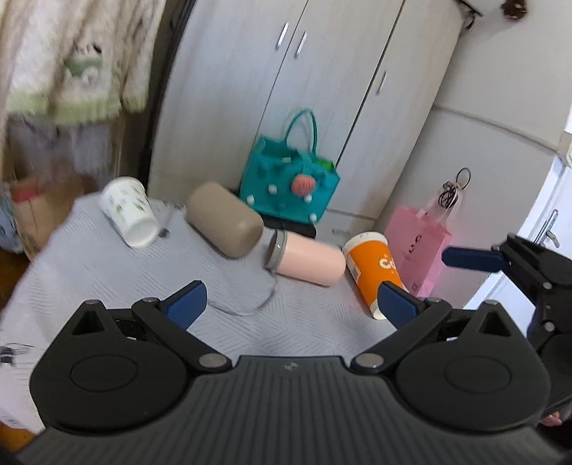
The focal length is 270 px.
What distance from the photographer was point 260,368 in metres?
0.054

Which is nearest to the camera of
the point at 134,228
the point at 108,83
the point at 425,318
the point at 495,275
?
the point at 425,318

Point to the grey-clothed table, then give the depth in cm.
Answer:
(107, 272), 26.1 cm

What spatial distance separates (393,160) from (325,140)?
1.174ft

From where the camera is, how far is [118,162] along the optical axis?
0.917m

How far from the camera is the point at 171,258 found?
32.9 centimetres

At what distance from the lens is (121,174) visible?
0.978m

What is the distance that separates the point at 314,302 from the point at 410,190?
3.151ft

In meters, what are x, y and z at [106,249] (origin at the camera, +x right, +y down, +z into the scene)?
(-0.239, 0.039, 0.287)

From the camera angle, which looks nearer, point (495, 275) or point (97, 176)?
point (495, 275)

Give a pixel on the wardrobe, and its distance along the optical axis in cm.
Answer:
(272, 89), 83.9 cm

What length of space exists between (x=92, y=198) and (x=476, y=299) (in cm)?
106.7

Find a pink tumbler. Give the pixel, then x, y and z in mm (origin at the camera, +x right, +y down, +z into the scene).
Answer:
[306, 261], at (24, 59, 374)

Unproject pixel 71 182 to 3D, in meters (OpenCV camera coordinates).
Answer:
(-0.793, -0.136, 0.719)

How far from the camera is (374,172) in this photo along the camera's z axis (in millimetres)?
1133

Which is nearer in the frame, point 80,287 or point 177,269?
point 80,287

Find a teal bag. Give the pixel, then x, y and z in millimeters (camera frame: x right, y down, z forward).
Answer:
[290,190], at (3, -94, 841)

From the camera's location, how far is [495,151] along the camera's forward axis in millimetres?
709

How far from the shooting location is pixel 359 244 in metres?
0.441

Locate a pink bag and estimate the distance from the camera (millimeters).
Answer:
(418,247), 909 millimeters

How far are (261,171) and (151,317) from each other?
73.7 cm

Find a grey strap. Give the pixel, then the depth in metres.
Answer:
(245,313), 0.300 metres

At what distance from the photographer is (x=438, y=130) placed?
1.012m
